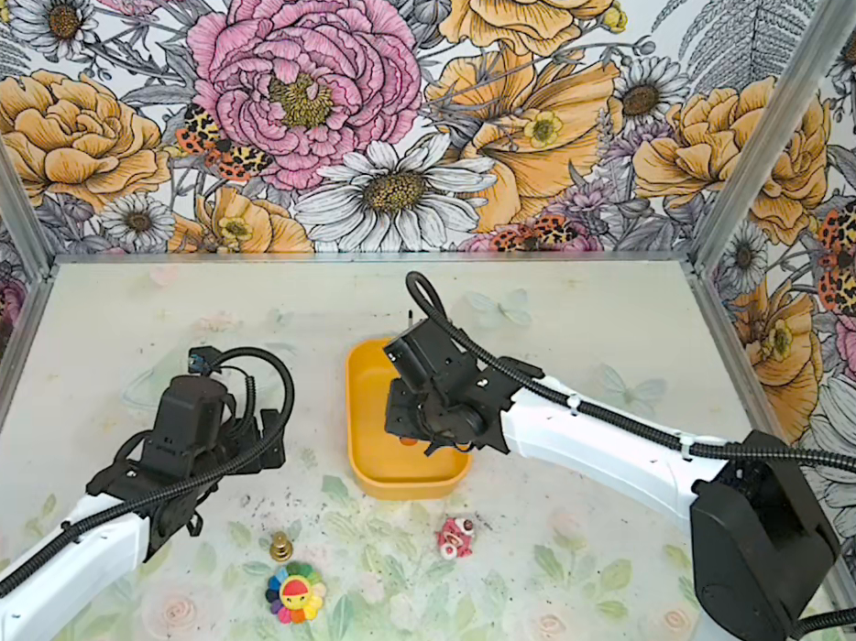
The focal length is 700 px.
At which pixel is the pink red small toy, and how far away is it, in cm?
(454, 537), 86.4 cm
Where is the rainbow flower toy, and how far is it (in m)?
(295, 591), 0.851 m
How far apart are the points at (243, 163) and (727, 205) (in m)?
0.808
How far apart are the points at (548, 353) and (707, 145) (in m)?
0.417
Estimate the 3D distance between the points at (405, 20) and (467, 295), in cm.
45.6
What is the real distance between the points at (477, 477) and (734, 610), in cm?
47.7
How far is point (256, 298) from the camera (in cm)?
118.4
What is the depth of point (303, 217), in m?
1.211
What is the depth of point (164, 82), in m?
1.018
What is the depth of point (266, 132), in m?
1.081
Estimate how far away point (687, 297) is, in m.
1.209
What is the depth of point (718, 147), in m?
1.118
